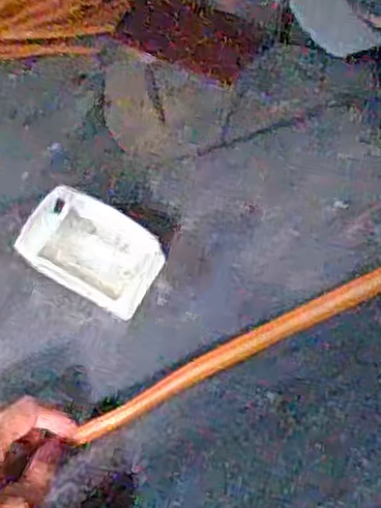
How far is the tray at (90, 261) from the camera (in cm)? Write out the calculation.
Endpoints: (31, 212), (153, 283)
Physical span ≈ 11.4 cm
Span in the image = √((153 − 31)² + (283 − 212)²) = 141 px
Focal length ≈ 710 px
Distance from the camera = focal length × physical span / span in the image = 710 × 11.4 / 141 = 57.4 cm
